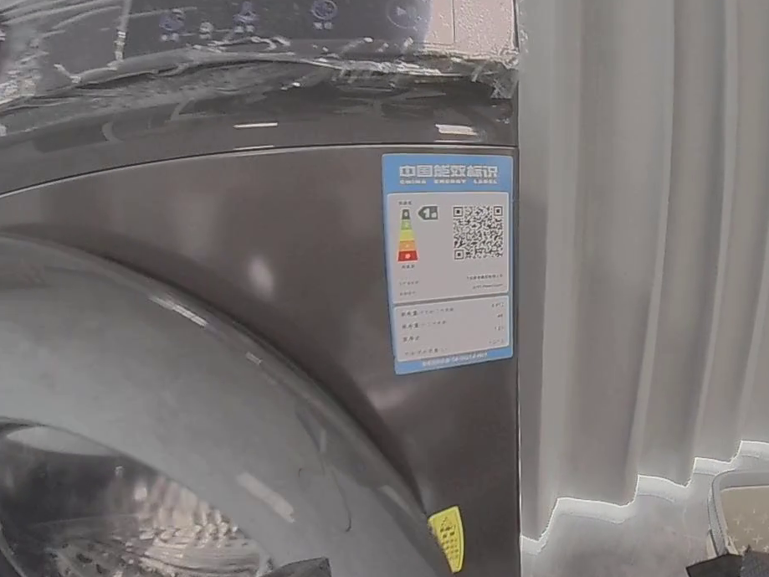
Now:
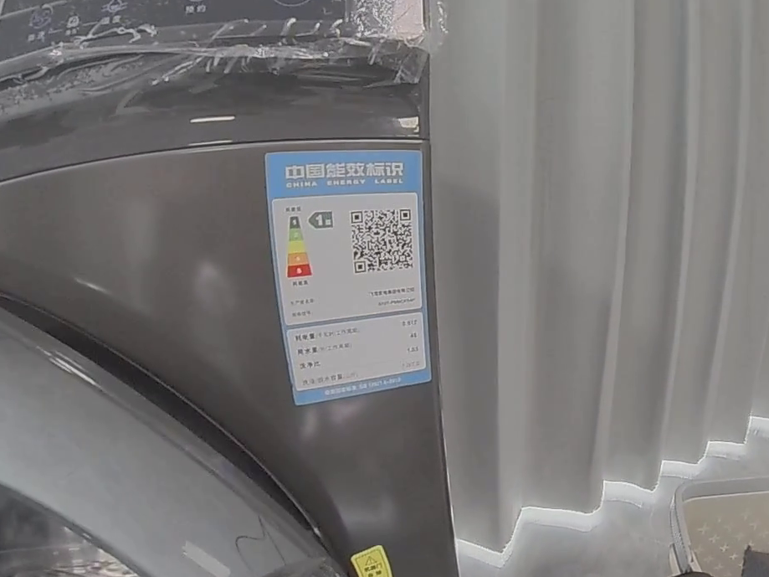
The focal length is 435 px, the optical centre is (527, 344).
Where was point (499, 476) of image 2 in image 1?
[538, 465]
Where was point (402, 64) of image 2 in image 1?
[499, 82]
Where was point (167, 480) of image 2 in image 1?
[287, 435]
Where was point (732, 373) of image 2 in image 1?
[766, 373]
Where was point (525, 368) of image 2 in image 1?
[567, 362]
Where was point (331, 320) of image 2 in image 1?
[432, 300]
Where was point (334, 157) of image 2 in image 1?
[440, 160]
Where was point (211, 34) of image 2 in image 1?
[340, 49]
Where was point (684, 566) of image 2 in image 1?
[721, 549]
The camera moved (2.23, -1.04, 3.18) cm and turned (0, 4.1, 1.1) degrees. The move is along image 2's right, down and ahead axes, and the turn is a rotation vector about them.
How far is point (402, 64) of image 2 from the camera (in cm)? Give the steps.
Match in image 1: (499, 82)
Lens distortion: too large to triangulate
Depth ≈ 15.7 cm
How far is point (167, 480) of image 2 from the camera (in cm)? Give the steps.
Match in image 1: (287, 435)
Lens distortion: too large to triangulate
Depth ≈ 13.4 cm
